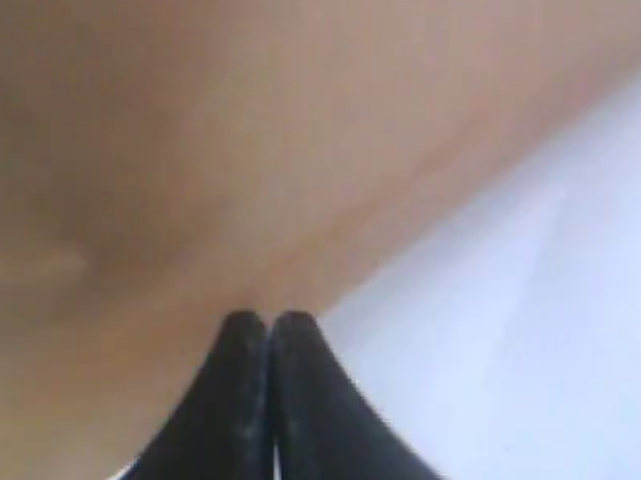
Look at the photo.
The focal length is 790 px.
Query: Is the spot at pixel 282,335 nearer than 5 centimeters to the camera or not? Yes or no?
Result: no
Query: For this image, determine the depth of the spot at pixel 322,395.
Result: about 9.3 centimeters
Query: How much distance separates the camera from the spot at pixel 256,477?
Result: about 8.3 centimeters
Query: Where along the depth axis is the spot at pixel 301,406, counting from the camera?
Result: about 9.1 centimeters
